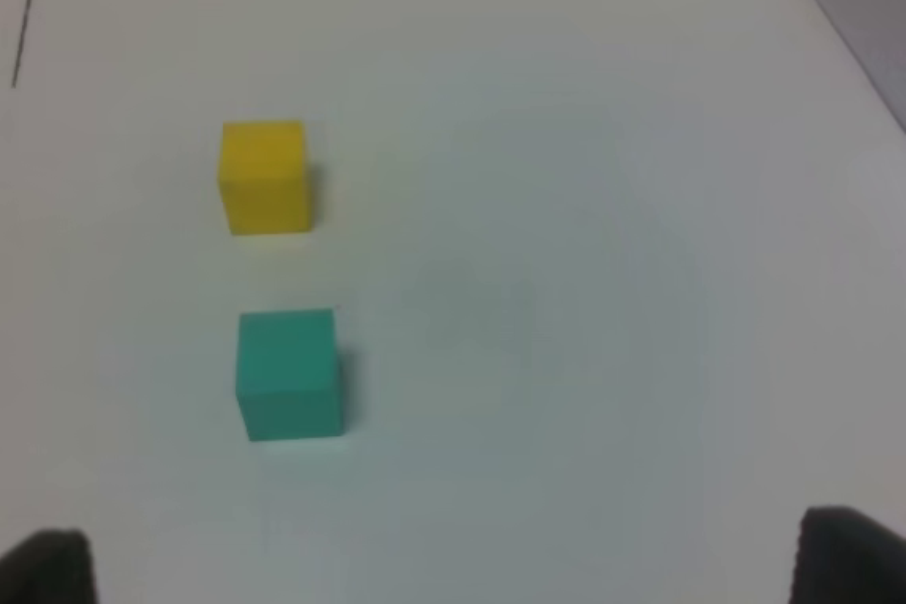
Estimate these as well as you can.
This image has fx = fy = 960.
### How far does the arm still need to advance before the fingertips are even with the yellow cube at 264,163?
~0.349 m.

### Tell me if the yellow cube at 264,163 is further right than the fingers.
No.

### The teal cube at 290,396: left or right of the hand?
Left.

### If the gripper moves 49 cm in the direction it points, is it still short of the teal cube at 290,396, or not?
No.

